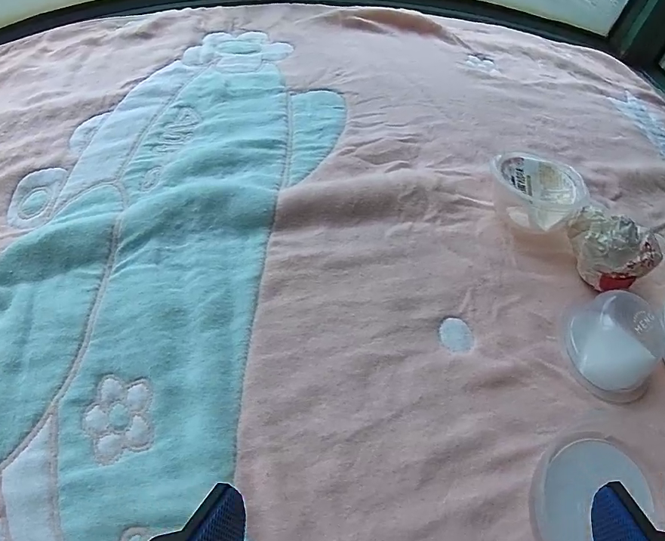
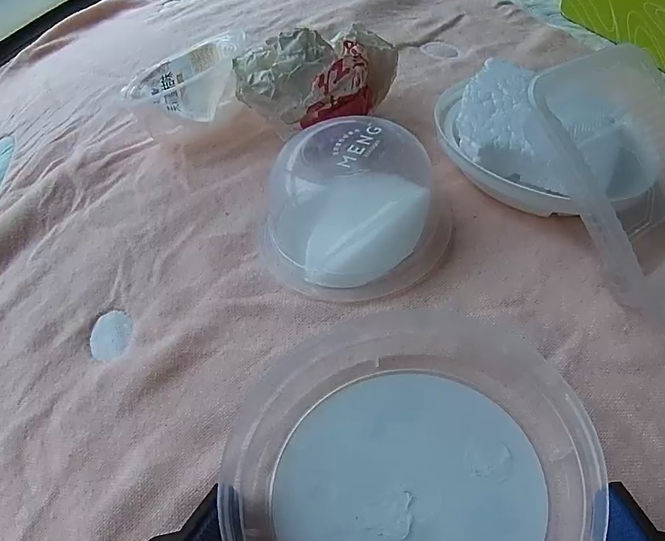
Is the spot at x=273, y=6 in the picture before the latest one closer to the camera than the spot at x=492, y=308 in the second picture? nope
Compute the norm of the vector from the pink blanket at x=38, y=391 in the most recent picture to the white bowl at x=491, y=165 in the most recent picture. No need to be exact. 0.18m
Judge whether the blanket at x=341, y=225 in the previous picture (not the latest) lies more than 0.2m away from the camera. yep
